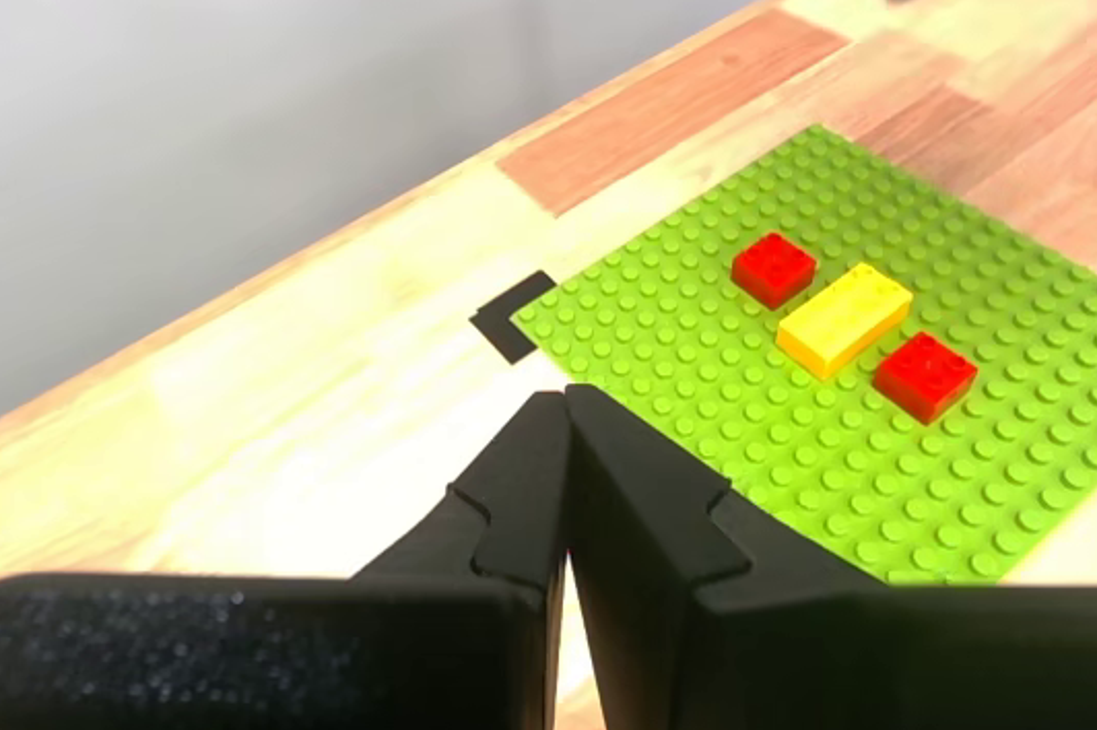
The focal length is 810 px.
**Question:** Is the yellow brick small enough across to fit a 2 cm opening? Return a boolean.
**Answer:** false

**Question:** Tell me how far into the scene the yellow brick sits, measured from the camera. Measure in cm.
**Answer:** ~41 cm

**Question:** What's the depth to the plate in cm?
**Answer:** ~37 cm

